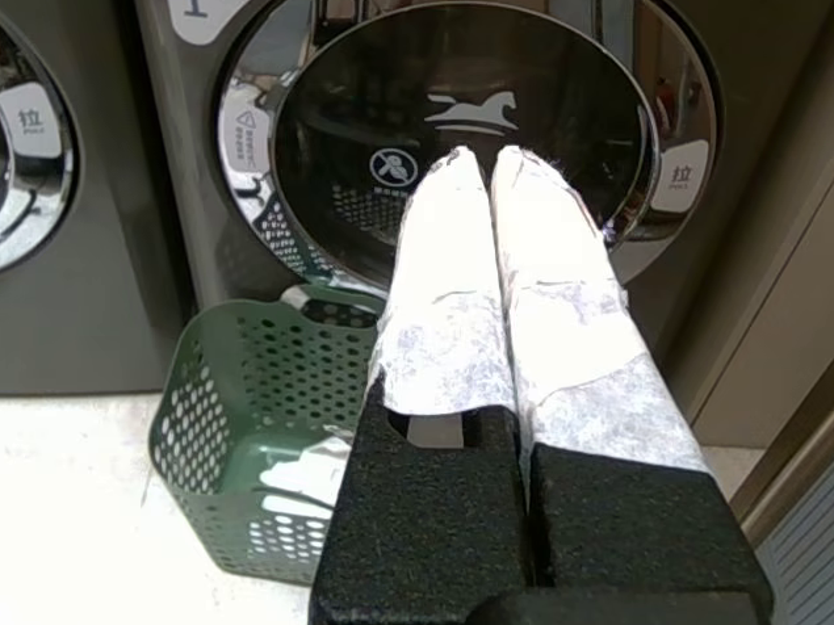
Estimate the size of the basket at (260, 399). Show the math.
Actual span: about 36.4 cm
Opposite edges: (216, 562), (290, 291)
Span in pixels = sqrt((290 - 216)^2 + (562 - 291)^2) = 281 px
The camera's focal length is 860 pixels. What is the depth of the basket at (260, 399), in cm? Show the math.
Distance from the camera = focal length * actual span / span in pixels = 860 * 36.4 / 281 = 111.4 cm
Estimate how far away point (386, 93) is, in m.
0.863
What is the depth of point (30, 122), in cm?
92.6
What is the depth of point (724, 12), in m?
0.785
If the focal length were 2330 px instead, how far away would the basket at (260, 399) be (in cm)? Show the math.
Distance from the camera = focal length * actual span / span in pixels = 2330 * 36.4 / 281 = 301.8 cm
